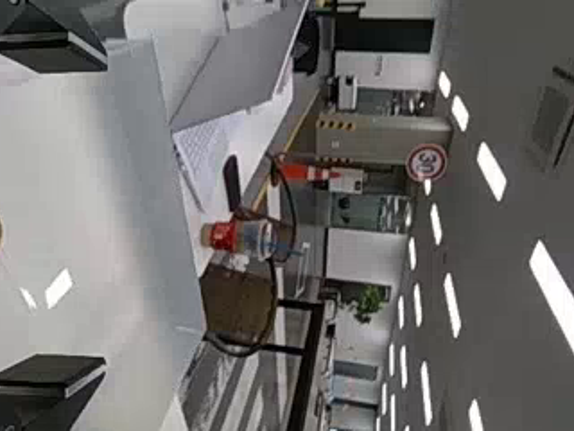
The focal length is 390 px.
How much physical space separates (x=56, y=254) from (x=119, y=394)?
0.159m

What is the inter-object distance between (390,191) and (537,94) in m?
7.013

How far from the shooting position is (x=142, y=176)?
373mm

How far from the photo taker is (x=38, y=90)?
0.301 meters

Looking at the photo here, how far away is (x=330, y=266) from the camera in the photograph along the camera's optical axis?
36.441 ft

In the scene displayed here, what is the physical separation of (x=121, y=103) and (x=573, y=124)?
377.8cm

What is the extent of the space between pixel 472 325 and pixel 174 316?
226.12 inches

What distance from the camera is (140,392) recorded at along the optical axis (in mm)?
398

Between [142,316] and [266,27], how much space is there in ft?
2.137

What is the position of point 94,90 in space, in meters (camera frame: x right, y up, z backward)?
(-0.160, 0.104, -0.324)

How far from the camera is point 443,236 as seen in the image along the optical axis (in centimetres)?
714.6

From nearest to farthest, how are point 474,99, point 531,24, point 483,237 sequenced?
point 531,24 < point 483,237 < point 474,99

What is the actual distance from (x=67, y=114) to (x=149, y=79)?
0.245ft

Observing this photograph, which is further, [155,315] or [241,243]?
[241,243]

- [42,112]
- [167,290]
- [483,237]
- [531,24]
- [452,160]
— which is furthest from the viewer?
[452,160]

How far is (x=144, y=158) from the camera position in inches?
14.27

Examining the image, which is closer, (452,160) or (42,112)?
(42,112)

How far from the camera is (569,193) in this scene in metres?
3.114

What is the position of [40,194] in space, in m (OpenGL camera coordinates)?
(-0.197, 0.017, -0.312)

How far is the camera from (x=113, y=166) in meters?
0.360

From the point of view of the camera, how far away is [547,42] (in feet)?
11.892

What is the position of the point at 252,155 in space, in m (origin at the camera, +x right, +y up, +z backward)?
(-0.110, 0.191, -1.235)

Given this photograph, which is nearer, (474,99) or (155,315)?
(155,315)
